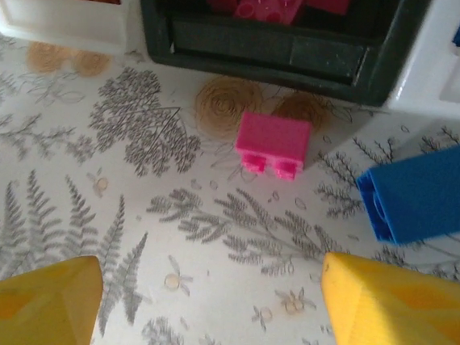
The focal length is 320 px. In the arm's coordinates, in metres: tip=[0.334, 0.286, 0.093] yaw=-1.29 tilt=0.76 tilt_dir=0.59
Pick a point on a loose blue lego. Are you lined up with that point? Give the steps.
Loose blue lego: pixel (416, 193)
Going straight down, the gripper lands at: (251, 257)
Offset right in the image ≈ 0.071 m
Offset up in the image ≈ 0.025 m
Image right, in the arm's axes = (cos(yaw), sin(yaw)) = (cos(-1.29), sin(-1.29)) = (0.277, -0.961)
Image up, in the arm's axes = (-sin(yaw), cos(yaw)) = (0.961, 0.277)
Move = offset right · image right + offset up · image up = 0.071 · (0.277, -0.961) + 0.025 · (0.961, 0.277) = (0.044, -0.061) m
New position = tip + move = (0.334, 0.286) + (0.044, -0.061) = (0.378, 0.225) m
Distance to move = √(0.044² + (-0.061)²) = 0.075 m
Lined up (within 0.02 m)? 0.075 ≥ 0.02, so no
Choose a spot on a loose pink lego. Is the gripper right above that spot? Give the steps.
Loose pink lego: pixel (273, 143)
Going straight down, the gripper lands at: (251, 257)
Offset right in the image ≈ 0.018 m
Offset up in the image ≈ 0.051 m
Image right, in the arm's axes = (cos(yaw), sin(yaw)) = (cos(-1.29), sin(-1.29)) = (0.277, -0.961)
Image up, in the arm's axes = (-sin(yaw), cos(yaw)) = (0.961, 0.277)
Move = offset right · image right + offset up · image up = 0.018 · (0.277, -0.961) + 0.051 · (0.961, 0.277) = (0.054, -0.003) m
New position = tip + move = (0.334, 0.286) + (0.054, -0.003) = (0.388, 0.283) m
Distance to move = √(0.054² + (-0.003)²) = 0.054 m
Lined up (within 0.02 m)? 0.054 ≥ 0.02, so no
